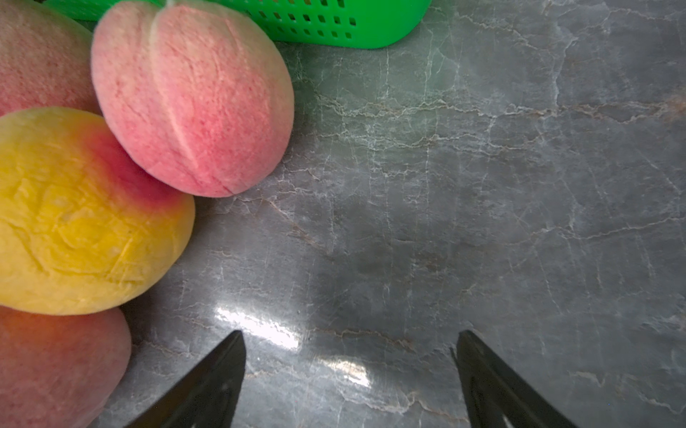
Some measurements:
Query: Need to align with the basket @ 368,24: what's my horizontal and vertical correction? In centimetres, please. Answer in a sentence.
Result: Getting the TCP in line with the basket @ 368,24 takes 0.9 cm to the right and 11.0 cm up.
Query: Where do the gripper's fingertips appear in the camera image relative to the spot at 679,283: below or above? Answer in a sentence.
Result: In the camera image, the gripper's fingertips are below the spot at 679,283.
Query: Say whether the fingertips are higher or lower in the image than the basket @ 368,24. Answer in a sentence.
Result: In the image, the fingertips appear lower than the basket @ 368,24.
